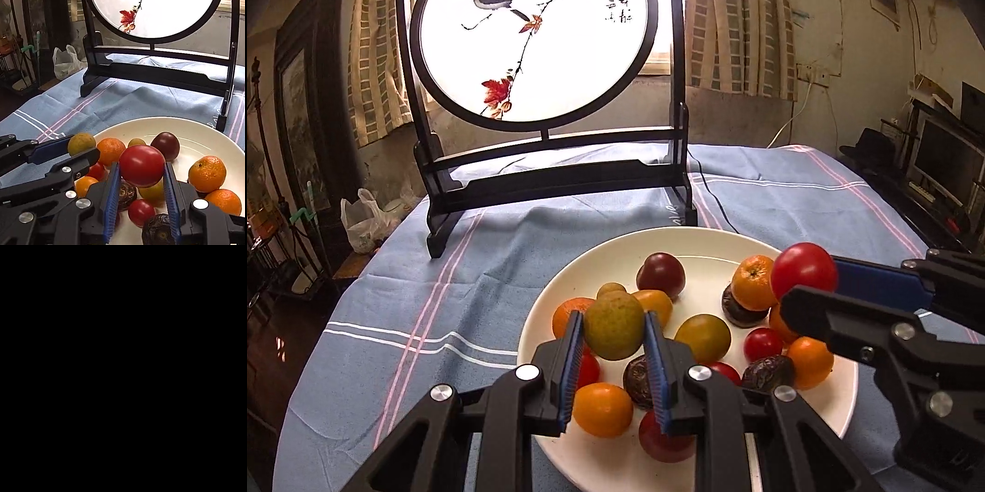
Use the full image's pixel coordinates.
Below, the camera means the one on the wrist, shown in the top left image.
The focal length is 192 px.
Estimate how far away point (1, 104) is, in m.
2.082
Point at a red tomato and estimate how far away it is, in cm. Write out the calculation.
Location: (142, 166)
Edges: (130, 184), (153, 147)
Size in pixels = √((153 − 130)² + (184 − 147)²) = 44 px
True size ≈ 2.8 cm
Depth = focal length × true size ÷ size in pixels = 192 × 2.8 ÷ 44 = 12.2 cm
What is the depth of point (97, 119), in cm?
37.1
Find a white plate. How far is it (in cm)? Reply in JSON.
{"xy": [241, 153], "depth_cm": 23.3}
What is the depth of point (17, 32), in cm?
164.3
